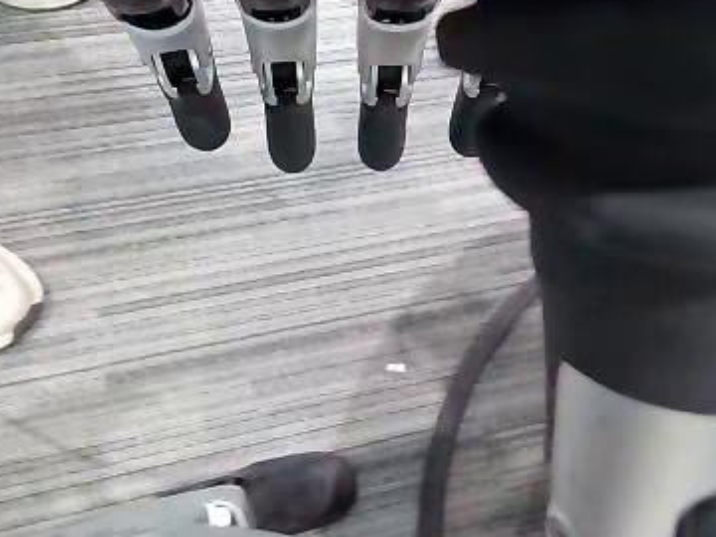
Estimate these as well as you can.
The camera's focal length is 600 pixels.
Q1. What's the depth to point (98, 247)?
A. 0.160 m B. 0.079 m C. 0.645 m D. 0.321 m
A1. C.

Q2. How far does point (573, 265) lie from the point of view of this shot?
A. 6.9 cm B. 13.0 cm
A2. A.

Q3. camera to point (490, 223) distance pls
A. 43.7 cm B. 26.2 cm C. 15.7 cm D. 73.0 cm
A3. D.

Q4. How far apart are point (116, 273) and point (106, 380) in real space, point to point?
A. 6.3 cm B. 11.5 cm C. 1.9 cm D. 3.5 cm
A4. B.

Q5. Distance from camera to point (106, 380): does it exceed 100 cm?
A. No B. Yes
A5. A.

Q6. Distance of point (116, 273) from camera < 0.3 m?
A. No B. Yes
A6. A.

